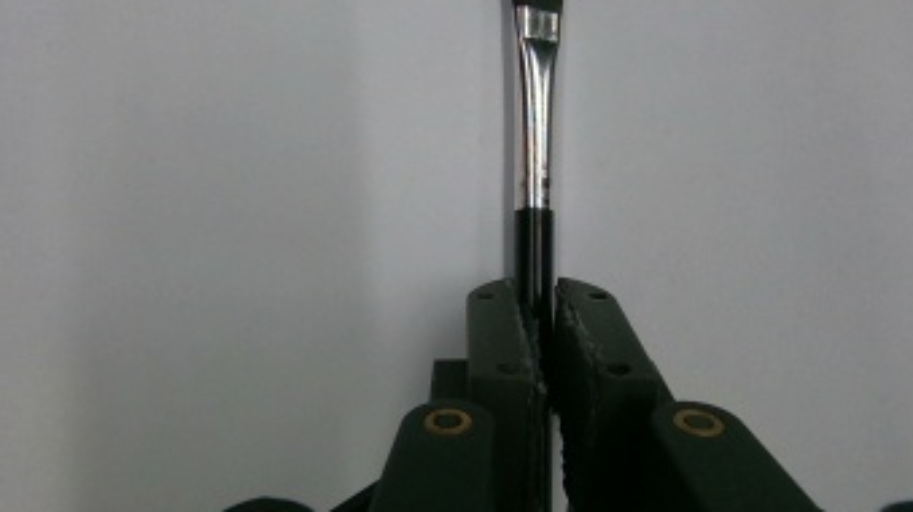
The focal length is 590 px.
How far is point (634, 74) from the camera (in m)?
0.119
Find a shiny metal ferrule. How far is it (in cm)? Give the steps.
Location: (537, 22)
Edge pixels: (537, 9), (537, 206)
Size in pixels = 206 - 9 = 197 px
Physical size ~ 3.6 cm
Distance from the camera = focal length * physical size / size in pixels = 590 * 3.6 / 197 = 10.8 cm
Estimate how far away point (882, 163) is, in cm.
11.8
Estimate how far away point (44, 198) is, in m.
0.115
